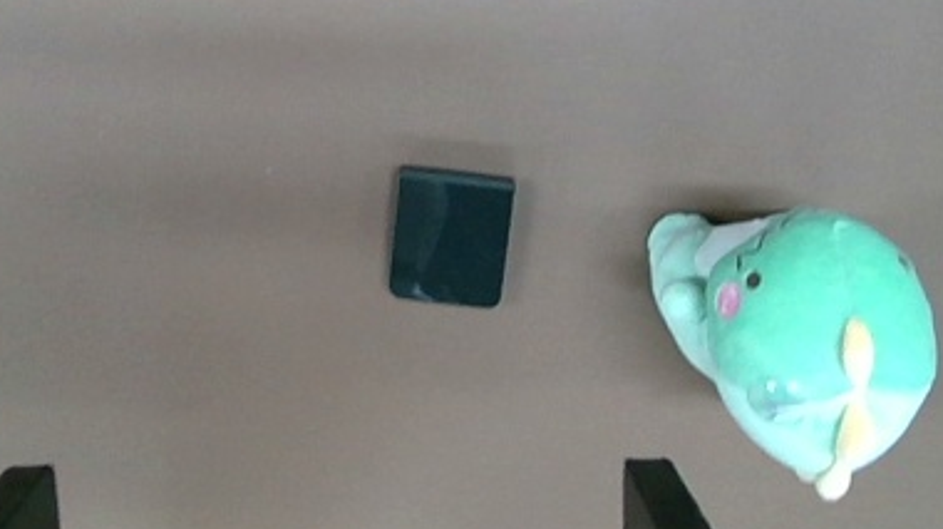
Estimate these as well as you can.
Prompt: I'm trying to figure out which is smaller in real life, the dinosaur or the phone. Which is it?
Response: the phone

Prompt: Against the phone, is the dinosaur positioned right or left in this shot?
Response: right

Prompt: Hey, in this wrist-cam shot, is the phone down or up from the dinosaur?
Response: up

